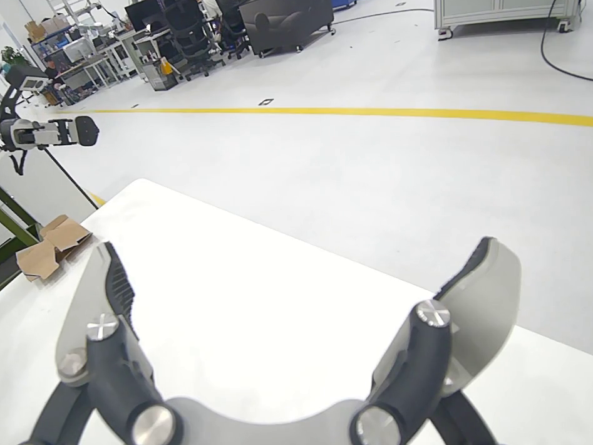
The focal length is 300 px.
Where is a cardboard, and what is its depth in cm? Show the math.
Pixel: (62, 235)
Opposite edges: (23, 274), (76, 222)
Span in pixels = sqrt((76 - 23)**2 + (274 - 222)**2) = 74 px
Physical span ~ 14.1 cm
Depth = focal length * physical span / span in pixels = 300 * 14.1 / 74 = 57.2 cm
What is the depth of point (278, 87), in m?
2.816
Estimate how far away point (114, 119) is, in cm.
384.0
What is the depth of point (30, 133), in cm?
49.8
